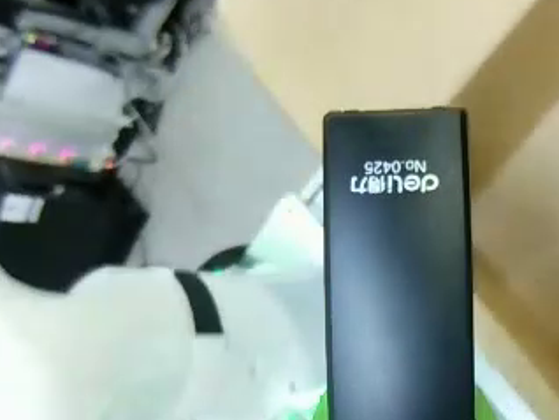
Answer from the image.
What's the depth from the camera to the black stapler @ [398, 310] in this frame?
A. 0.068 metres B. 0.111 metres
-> B
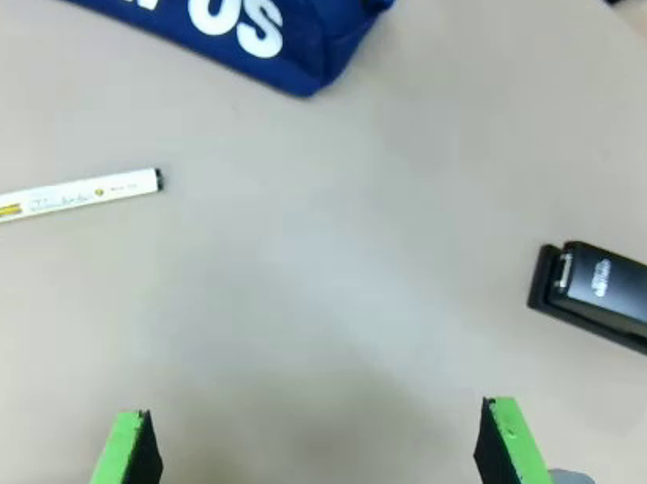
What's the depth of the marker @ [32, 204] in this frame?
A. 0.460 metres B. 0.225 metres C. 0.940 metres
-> B
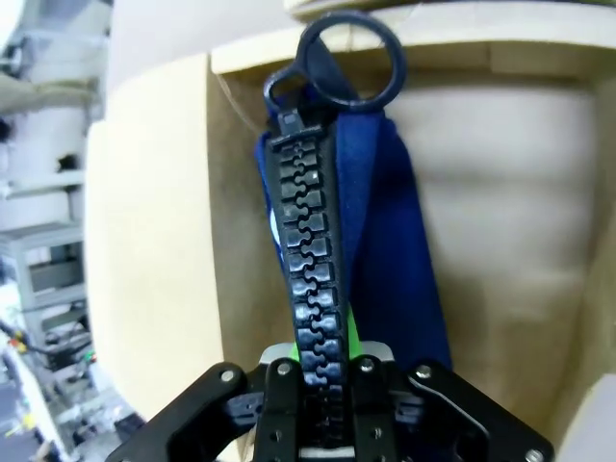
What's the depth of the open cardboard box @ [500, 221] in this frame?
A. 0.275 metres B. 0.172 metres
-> B
